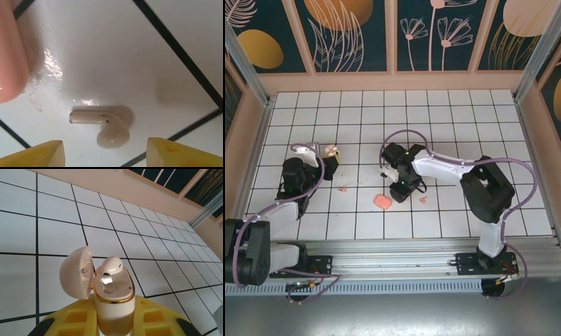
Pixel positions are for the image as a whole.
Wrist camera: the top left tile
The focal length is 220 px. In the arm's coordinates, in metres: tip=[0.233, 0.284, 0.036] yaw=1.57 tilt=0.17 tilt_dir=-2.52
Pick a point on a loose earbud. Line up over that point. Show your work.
Loose earbud: at (105, 124)
Going straight down, the gripper lands at: (107, 126)
Error right in the picture ≈ -0.001 m
Error up in the picture ≈ 0.000 m
Picture right, in the arm's axes = (cos(yaw), sin(yaw)) = (cos(1.57), sin(1.57)) = (0.001, 1.000)
Picture up, in the arm's axes = (-sin(yaw), cos(yaw)) = (-1.000, 0.001)
Move = error right × picture right + error up × picture up = -0.001 × (0.001, 1.000) + 0.000 × (-1.000, 0.001) = (0.000, -0.001) m
Goal = tip + move = (0.233, 0.284) + (0.000, -0.001) = (0.233, 0.283) m
Length of the move = √(0.000² + (-0.001)²) = 0.001 m
Lined up before the move (within 0.02 m)? 0.001 < 0.02, so yes
